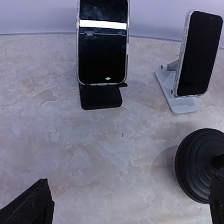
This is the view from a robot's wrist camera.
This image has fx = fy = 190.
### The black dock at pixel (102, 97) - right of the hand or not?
no

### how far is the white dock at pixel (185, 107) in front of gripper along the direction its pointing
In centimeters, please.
approximately 23.6 cm

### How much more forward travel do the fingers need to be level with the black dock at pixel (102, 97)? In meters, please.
approximately 0.222 m

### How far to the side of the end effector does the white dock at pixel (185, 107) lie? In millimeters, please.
right 107 mm

